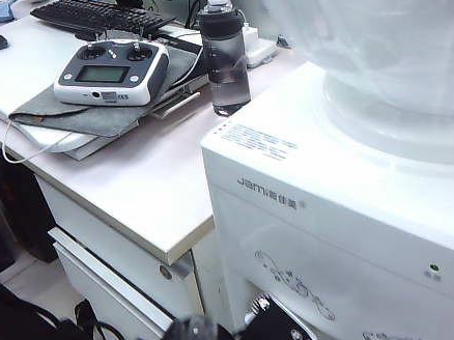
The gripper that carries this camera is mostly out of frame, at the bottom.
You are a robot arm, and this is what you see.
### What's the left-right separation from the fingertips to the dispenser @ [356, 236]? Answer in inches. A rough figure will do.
Lining my fingers up with the dispenser @ [356, 236] takes a sideways move of 4 inches right.

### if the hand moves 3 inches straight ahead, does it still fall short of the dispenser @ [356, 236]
yes

